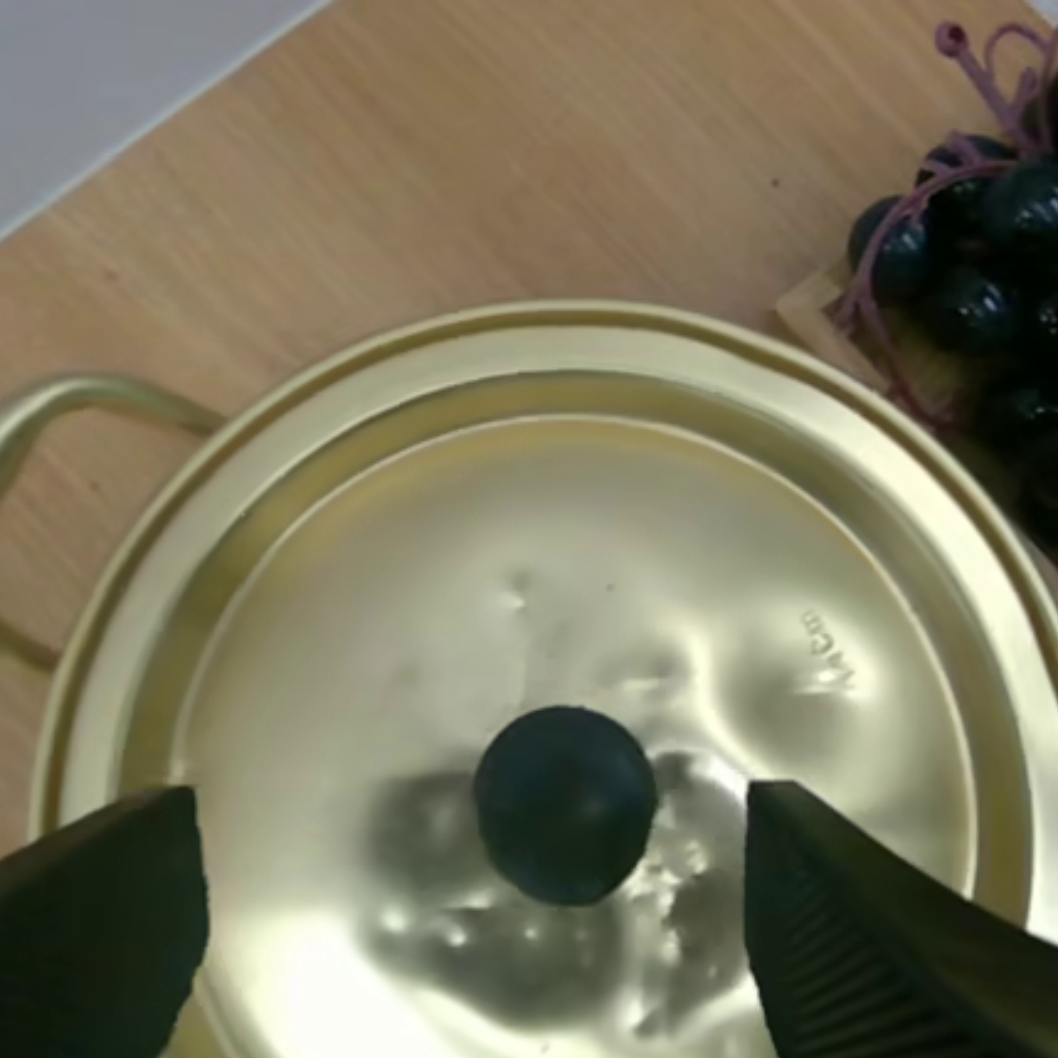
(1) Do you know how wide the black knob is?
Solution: 0.025 m
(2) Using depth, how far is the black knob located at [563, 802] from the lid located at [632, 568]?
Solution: 0.049 m
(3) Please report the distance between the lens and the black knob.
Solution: 0.124 m
